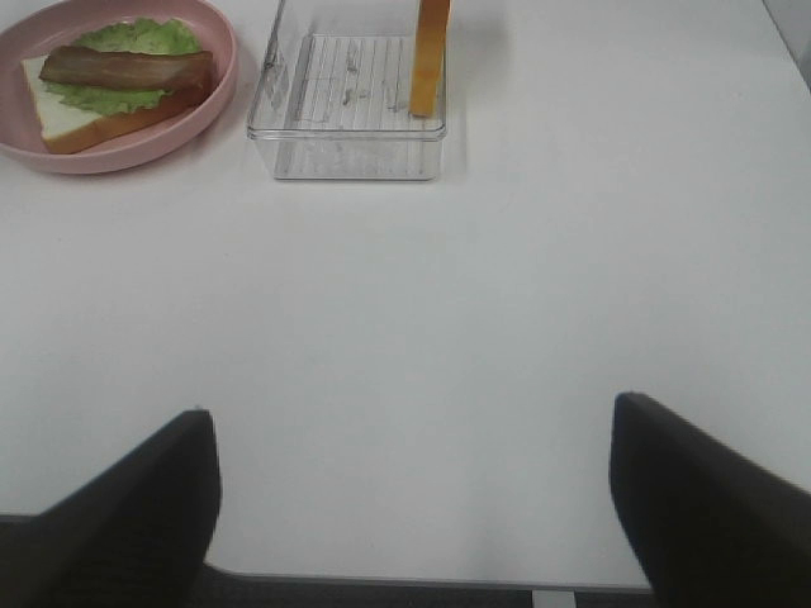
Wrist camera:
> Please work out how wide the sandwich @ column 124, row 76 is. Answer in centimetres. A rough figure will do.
13cm.
